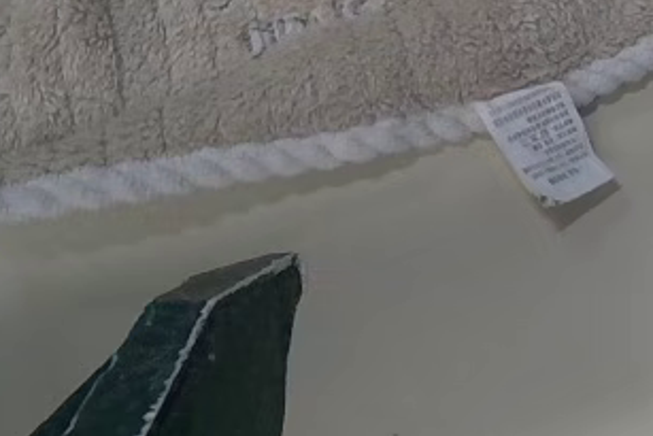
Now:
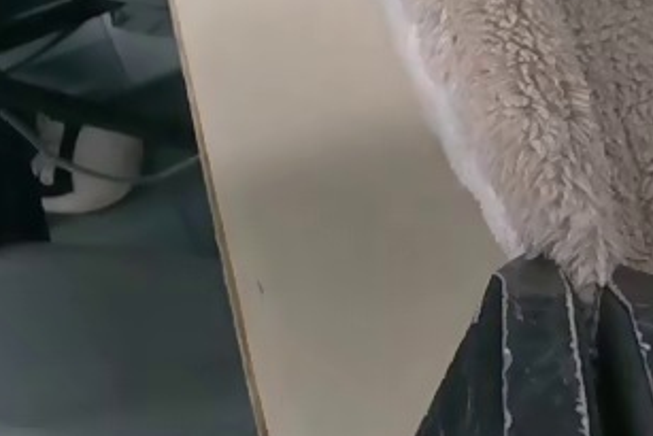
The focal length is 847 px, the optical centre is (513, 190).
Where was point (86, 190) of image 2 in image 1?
out of view
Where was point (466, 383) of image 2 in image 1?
on the gripper
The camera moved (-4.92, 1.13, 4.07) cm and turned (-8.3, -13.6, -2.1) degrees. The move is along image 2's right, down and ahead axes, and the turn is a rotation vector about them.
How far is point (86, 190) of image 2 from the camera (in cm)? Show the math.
Same point in image 1: out of view, so can't triangulate
Depth by eye ≈ 98.4 cm
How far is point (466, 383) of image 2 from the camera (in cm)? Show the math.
Same point in image 1: it moves with the camera, so can't triangulate
Depth by eye ≈ 7.0 cm
